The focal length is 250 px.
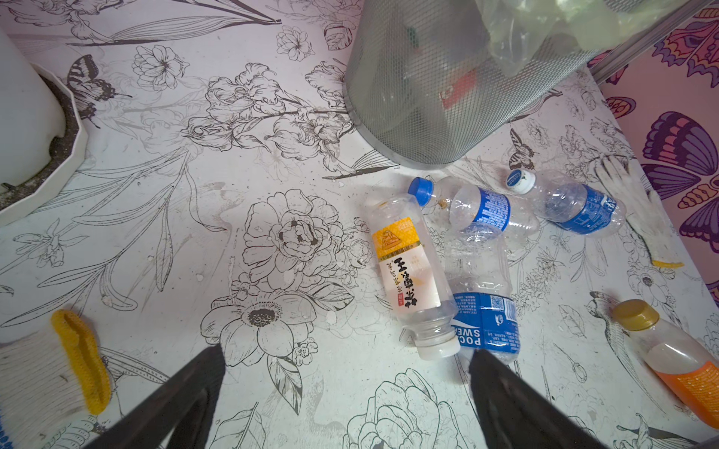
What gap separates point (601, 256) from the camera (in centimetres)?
41.4

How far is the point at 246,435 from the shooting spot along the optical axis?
206 millimetres

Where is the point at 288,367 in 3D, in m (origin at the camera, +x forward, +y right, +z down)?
(0.231, -0.054, 0.126)

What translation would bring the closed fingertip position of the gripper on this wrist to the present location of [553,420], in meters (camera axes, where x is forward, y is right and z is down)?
(-0.032, 0.052, -0.003)

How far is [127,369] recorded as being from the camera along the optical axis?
198 millimetres

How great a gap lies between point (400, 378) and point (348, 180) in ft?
0.704

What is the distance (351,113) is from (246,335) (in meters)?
0.281

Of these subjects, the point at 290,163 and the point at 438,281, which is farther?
the point at 290,163

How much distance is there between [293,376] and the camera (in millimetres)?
229

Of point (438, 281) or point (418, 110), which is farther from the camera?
point (418, 110)

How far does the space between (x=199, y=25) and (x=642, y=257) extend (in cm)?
78.4

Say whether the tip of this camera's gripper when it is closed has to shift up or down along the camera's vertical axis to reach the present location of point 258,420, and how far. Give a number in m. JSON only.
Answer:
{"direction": "down", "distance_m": 0.107}

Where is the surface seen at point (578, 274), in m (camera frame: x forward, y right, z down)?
(0.382, 0.351, 0.078)

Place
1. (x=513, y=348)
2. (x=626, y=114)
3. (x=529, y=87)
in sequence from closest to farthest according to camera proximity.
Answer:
(x=529, y=87), (x=513, y=348), (x=626, y=114)

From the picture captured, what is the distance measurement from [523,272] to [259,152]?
1.257ft

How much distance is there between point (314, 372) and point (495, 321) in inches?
7.03

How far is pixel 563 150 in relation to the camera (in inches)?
19.19

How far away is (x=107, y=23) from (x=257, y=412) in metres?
0.429

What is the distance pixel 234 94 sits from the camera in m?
0.312

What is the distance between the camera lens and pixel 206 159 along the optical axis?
0.899 feet

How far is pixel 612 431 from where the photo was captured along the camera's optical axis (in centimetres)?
30.5

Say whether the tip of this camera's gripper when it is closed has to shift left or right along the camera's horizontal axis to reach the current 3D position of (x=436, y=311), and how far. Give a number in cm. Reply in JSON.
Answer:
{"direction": "right", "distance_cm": 8.2}

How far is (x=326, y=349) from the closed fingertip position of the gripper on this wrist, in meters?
0.166

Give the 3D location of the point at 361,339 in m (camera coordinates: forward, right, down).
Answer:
(0.258, 0.014, 0.114)

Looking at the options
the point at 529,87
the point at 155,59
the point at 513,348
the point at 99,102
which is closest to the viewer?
the point at 529,87

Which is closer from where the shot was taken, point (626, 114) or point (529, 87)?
point (529, 87)

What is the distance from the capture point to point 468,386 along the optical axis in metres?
0.274
